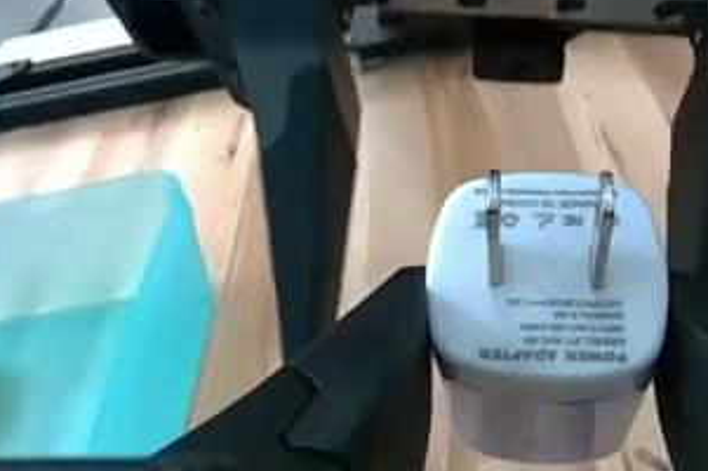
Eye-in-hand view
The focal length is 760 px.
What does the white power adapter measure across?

0.029 m

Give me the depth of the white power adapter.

0.092 m

